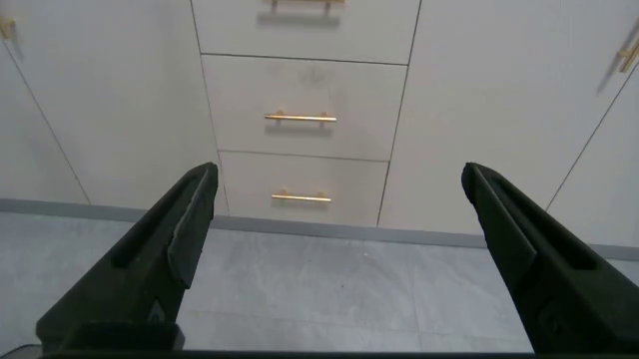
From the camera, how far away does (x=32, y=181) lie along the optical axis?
37.23 inches

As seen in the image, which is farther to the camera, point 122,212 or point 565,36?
point 122,212

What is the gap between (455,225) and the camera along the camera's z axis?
3.013ft

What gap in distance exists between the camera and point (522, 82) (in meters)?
0.645

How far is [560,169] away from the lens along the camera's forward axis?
2.558 feet

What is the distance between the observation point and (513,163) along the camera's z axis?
774 millimetres

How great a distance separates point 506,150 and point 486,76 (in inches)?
8.09

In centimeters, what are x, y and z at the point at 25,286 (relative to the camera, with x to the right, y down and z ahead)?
(-81.5, 29.7, 90.0)

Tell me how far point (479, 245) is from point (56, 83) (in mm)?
1191

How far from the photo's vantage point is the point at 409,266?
938 millimetres

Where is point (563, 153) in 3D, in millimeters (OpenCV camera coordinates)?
(579, -65, 750)

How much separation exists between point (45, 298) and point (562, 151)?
1372 millimetres

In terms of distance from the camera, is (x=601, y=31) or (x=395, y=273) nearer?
(x=601, y=31)

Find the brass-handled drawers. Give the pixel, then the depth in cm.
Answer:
[299,90], 68.2 cm

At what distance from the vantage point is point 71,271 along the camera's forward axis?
36.77 inches

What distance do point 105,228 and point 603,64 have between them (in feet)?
4.491

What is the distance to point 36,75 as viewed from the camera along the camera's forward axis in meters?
0.713

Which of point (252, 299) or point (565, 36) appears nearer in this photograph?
point (565, 36)
